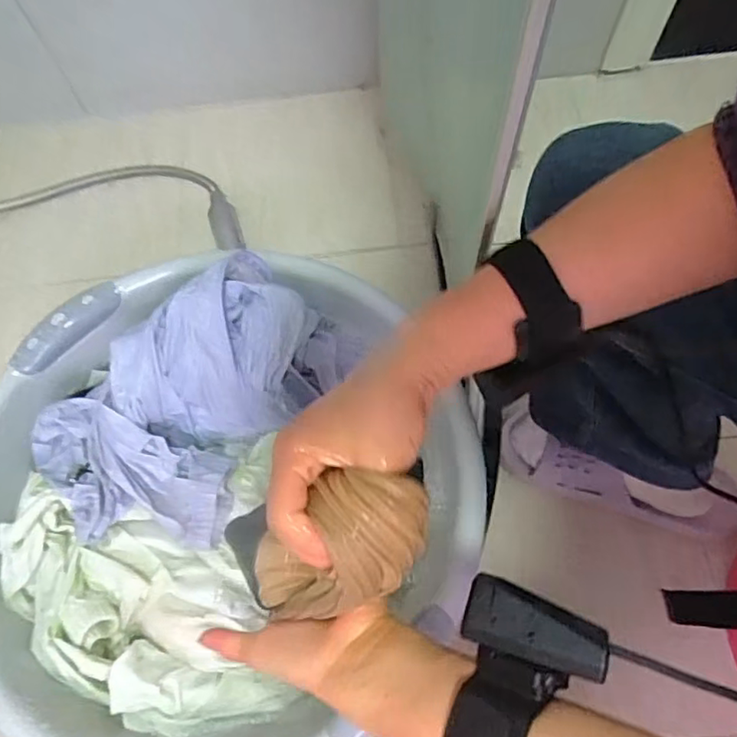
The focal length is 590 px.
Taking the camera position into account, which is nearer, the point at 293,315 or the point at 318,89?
the point at 293,315

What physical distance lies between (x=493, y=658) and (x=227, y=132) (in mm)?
790

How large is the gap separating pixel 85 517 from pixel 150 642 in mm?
114

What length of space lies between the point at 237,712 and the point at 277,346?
11.69 inches

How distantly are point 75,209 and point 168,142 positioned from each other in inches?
6.44

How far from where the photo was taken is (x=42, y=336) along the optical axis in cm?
54.9

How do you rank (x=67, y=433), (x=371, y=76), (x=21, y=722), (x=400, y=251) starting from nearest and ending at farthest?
(x=21, y=722)
(x=67, y=433)
(x=400, y=251)
(x=371, y=76)

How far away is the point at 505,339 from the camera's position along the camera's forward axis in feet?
1.00

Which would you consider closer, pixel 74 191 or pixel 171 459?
pixel 171 459

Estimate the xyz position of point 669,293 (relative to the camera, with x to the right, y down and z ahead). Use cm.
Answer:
(15.8, -3.9, 31.0)

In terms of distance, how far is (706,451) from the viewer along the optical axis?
53.1 centimetres

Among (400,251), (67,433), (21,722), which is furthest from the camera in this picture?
(400,251)

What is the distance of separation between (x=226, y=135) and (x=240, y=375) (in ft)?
1.61

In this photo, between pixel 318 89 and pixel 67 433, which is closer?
pixel 67 433

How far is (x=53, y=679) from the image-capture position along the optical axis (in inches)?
18.71

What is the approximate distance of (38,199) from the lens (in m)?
0.85

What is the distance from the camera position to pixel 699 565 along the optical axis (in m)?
0.65

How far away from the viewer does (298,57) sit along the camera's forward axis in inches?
36.75

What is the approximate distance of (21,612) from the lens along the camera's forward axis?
0.50 metres

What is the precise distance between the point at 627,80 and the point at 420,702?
101.9 cm

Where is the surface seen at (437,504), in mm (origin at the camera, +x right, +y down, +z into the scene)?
(61, 122, 531)

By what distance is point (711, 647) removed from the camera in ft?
2.05

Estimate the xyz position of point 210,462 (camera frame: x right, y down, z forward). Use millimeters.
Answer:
(-142, 84, 531)
